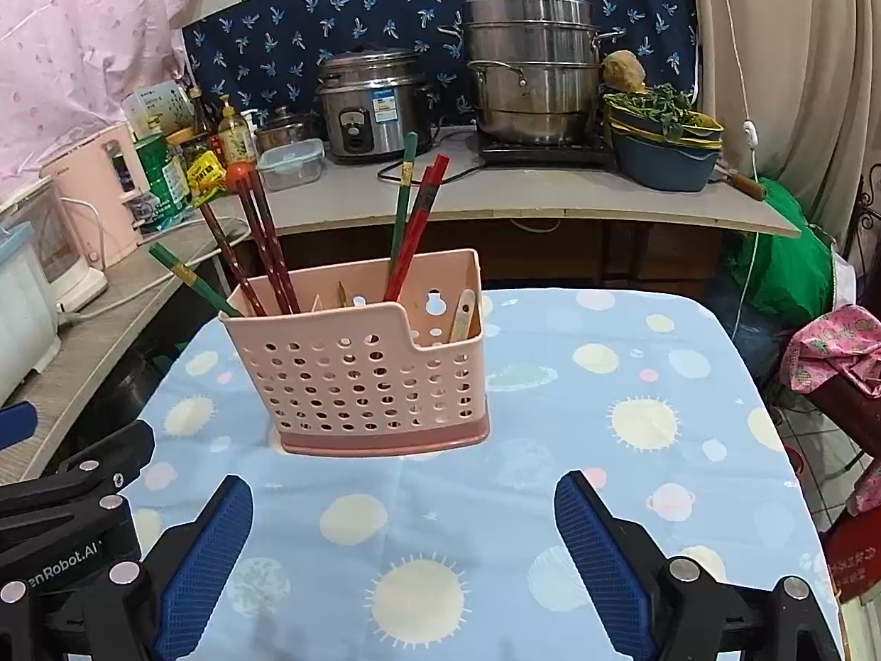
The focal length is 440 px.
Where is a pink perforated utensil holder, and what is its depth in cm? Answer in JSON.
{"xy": [363, 380], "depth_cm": 31.5}
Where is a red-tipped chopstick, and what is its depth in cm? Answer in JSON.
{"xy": [434, 172], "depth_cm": 26.1}
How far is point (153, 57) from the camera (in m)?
0.853
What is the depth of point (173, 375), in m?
0.503
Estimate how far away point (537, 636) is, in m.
0.230
